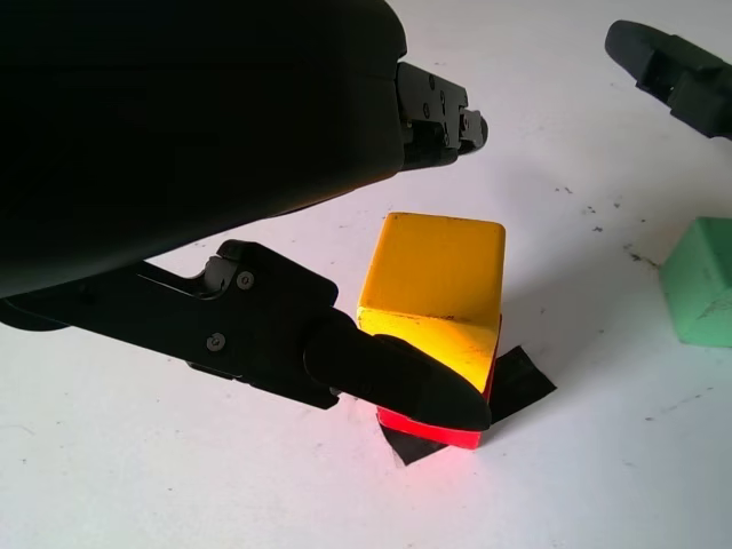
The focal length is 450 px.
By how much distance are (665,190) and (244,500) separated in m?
0.307

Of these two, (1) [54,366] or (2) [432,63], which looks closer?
(1) [54,366]

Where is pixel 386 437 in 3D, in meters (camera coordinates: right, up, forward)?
(0.010, -0.078, 0.209)

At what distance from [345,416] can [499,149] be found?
0.733 feet

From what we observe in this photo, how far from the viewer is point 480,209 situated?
295 millimetres

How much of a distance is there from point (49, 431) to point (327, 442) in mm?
146

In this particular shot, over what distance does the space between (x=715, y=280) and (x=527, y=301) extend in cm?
8.4

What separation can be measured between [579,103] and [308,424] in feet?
1.037

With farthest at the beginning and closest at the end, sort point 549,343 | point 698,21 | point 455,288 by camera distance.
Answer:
point 698,21, point 549,343, point 455,288

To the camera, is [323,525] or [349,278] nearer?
[323,525]

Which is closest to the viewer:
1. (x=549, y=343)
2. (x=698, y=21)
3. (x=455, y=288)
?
(x=455, y=288)

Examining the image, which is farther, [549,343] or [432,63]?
[432,63]

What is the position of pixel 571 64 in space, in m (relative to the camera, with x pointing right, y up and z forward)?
(0.179, 0.179, 0.386)

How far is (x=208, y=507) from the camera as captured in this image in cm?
20.0

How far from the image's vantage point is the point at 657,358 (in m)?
0.221

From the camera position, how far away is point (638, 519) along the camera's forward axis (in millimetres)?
181

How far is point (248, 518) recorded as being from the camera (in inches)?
7.68

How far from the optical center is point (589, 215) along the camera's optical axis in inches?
11.08

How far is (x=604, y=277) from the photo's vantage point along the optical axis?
0.829 ft

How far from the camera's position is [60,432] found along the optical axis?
0.750 ft

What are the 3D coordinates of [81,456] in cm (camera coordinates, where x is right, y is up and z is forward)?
(-14.0, -9.2, 22.0)

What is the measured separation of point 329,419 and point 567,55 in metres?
0.373

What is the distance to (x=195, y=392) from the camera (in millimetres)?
235
